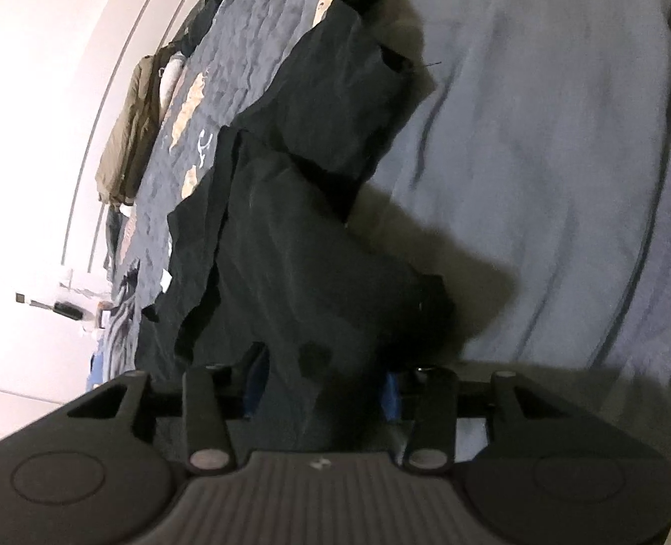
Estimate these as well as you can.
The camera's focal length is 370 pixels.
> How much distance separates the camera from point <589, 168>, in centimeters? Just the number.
9.3
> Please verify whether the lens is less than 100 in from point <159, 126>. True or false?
true
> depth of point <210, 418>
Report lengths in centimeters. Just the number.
7.1
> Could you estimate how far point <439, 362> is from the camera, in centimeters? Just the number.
12.4
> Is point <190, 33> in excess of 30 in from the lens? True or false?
true
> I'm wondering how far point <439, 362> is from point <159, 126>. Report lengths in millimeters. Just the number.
1489
